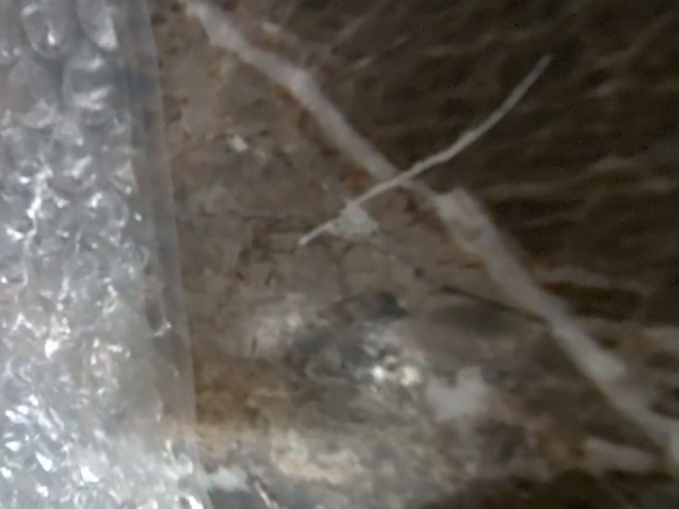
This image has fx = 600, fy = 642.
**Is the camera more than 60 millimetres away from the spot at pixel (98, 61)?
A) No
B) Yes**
B)

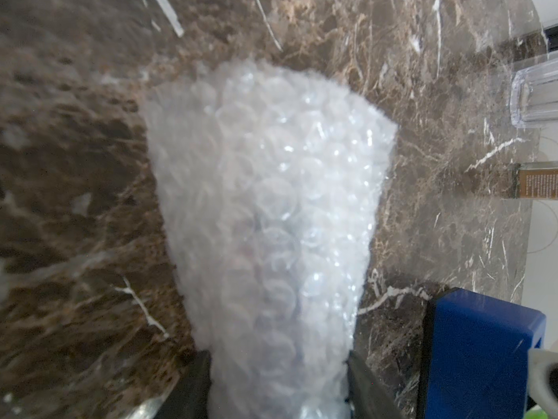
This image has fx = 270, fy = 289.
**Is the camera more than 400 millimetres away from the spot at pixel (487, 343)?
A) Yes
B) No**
B)

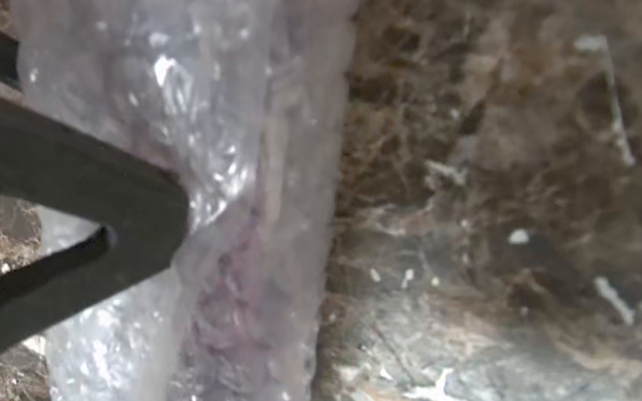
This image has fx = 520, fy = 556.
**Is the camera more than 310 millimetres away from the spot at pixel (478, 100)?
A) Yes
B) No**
B)

